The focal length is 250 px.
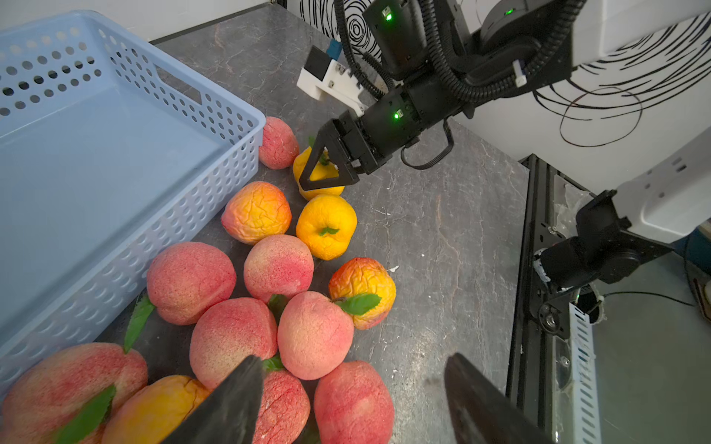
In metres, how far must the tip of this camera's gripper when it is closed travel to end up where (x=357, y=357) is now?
0.204

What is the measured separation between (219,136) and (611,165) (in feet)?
2.572

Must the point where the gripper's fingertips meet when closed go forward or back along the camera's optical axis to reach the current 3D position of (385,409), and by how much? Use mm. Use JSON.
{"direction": "forward", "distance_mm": 113}

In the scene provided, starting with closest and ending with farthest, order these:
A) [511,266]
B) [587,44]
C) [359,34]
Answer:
[587,44] < [511,266] < [359,34]

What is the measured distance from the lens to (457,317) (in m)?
0.339

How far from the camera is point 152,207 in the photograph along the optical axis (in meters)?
0.288

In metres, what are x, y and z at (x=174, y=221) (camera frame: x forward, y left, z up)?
(0.232, 0.167, 0.003)

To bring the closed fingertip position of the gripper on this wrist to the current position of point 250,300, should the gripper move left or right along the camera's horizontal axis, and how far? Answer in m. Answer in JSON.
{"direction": "left", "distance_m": 0.093}

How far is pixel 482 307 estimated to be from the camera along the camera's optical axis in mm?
359

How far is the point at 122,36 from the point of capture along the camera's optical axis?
0.301 meters

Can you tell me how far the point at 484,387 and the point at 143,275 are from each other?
0.275 metres

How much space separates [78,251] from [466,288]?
0.462 meters

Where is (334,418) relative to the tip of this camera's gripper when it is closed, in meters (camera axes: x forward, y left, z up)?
(0.105, 0.015, -0.096)

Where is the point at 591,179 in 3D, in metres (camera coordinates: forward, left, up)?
(0.584, -0.561, 0.099)

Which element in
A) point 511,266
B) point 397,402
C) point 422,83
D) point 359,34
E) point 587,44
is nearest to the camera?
point 587,44

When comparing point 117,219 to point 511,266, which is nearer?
point 117,219

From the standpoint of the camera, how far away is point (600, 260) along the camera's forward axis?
32.8 centimetres

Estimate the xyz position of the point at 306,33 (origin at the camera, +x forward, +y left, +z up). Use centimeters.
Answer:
(57.4, 10.9, 41.3)

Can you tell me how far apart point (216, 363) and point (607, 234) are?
44.5cm

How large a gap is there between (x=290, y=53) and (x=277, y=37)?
50 millimetres

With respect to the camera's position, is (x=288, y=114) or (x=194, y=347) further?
(x=288, y=114)

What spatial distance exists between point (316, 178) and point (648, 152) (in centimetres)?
68.5

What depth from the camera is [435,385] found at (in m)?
0.289

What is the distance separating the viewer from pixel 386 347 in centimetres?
29.3

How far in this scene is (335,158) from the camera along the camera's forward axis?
0.883 feet

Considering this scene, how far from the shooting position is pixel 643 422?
0.344m

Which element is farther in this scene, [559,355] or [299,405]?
[559,355]
